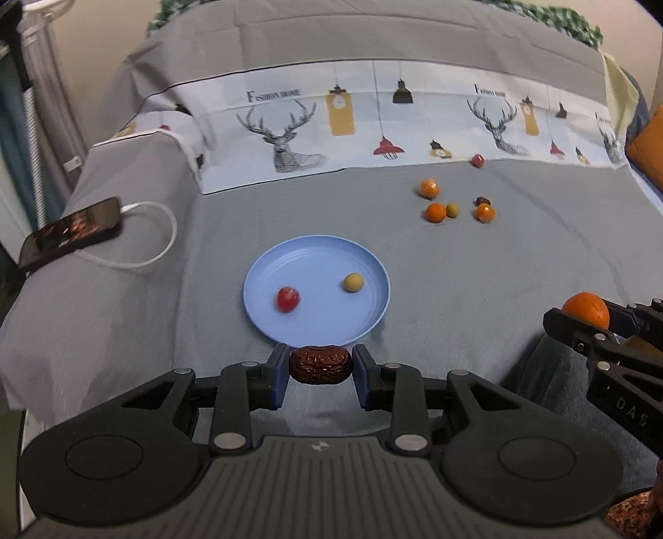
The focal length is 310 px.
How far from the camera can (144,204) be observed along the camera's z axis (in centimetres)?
34.6

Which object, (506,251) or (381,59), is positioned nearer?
(506,251)

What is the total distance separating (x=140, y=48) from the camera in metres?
0.501

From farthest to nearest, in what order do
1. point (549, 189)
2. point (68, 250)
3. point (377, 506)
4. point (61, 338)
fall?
point (549, 189) → point (68, 250) → point (61, 338) → point (377, 506)

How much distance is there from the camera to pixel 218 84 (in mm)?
589

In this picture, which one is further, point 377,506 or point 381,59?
point 381,59

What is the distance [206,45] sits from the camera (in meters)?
0.538

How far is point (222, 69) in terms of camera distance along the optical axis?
1.890 feet

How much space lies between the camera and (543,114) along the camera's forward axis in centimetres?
70.8

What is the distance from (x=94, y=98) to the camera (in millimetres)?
674

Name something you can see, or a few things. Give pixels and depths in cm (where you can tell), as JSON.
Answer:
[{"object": "yellow-green fruit", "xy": [353, 282], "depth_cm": 42.3}, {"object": "red cherry tomato", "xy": [288, 299], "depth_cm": 40.2}, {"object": "blue plate", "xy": [332, 261], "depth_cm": 46.6}, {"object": "white charging cable", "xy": [175, 227]}, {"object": "phone", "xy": [75, 232], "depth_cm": 28.6}, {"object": "orange cushion", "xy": [649, 145]}]

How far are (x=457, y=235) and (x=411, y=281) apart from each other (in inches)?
5.80

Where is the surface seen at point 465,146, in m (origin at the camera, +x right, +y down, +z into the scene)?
(0.384, -0.346, 0.710)

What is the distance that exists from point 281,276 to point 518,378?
0.366 metres

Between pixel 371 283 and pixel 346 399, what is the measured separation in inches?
6.62

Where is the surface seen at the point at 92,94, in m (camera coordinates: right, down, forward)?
(-0.757, -0.596, 0.663)

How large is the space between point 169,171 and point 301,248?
0.266 metres

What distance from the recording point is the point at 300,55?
1.961 ft
